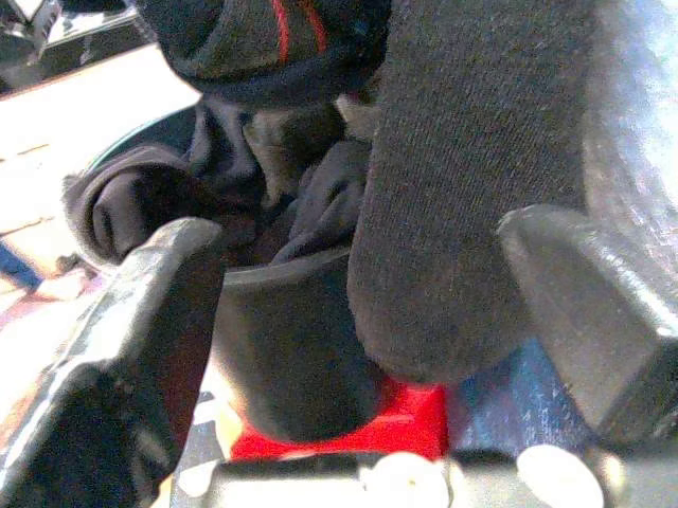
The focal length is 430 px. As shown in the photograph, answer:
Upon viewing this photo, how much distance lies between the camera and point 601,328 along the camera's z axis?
6.8 centimetres

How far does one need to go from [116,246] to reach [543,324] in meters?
0.230

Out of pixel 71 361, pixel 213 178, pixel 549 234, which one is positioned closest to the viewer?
pixel 71 361

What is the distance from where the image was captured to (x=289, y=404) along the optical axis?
1.137 feet

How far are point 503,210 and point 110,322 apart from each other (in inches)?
3.86

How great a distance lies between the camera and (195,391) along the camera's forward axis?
7.5 centimetres

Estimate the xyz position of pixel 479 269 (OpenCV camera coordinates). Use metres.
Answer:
(0.042, 0.006, 0.127)

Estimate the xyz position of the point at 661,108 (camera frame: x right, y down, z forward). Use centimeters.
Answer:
(8.3, -3.6, 10.9)

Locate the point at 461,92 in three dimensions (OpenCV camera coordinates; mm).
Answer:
(30, -38, 105)

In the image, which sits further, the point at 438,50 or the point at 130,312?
the point at 438,50

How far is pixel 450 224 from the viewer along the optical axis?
4.77 inches

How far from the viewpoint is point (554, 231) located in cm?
8.2

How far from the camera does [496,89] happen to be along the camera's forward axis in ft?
0.338

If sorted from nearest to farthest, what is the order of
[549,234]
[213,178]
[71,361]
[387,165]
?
[71,361] < [549,234] < [387,165] < [213,178]

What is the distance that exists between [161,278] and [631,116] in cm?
11.8

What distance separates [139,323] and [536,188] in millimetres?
101

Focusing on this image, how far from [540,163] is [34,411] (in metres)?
0.116

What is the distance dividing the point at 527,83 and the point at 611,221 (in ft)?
0.160

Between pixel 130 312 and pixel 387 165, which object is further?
pixel 387 165

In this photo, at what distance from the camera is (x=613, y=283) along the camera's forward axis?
65 mm

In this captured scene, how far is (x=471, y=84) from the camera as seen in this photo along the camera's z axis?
0.103m

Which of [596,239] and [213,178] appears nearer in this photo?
[596,239]

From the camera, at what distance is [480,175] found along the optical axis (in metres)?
0.113
